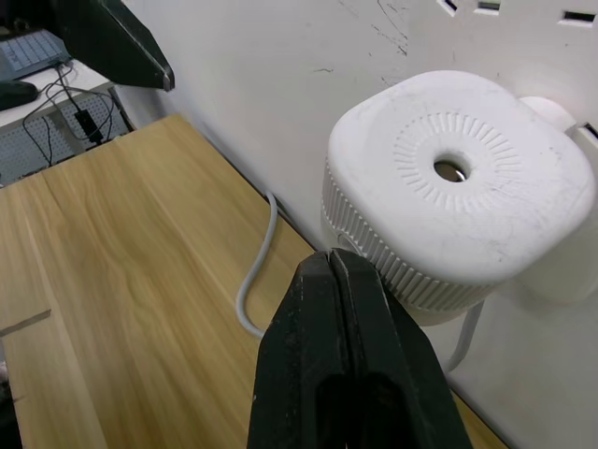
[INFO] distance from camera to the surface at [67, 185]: 48.1 cm
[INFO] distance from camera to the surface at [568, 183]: 8.1 cm
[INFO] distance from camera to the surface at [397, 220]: 7.7 cm
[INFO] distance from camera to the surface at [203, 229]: 41.4 cm
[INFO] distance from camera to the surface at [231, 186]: 46.0 cm
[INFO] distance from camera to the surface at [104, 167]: 49.9 cm
